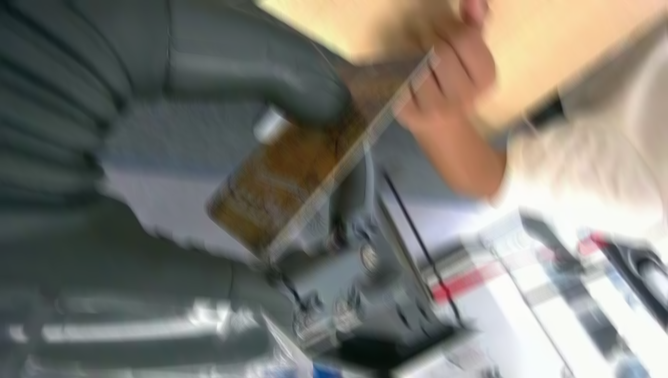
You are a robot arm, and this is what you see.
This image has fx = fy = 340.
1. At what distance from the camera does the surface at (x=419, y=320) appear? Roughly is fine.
3 ft
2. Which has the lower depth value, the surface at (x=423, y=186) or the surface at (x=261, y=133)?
the surface at (x=261, y=133)
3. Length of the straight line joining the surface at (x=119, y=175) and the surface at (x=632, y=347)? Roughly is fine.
18 ft
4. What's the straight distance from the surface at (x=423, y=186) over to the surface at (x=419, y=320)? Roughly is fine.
6 ft
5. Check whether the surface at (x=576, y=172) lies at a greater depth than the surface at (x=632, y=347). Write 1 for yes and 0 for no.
0
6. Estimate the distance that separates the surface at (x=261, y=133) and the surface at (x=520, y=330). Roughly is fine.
15 ft
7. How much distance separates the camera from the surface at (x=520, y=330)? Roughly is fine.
14 ft
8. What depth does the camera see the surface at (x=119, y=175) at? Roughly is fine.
5 ft
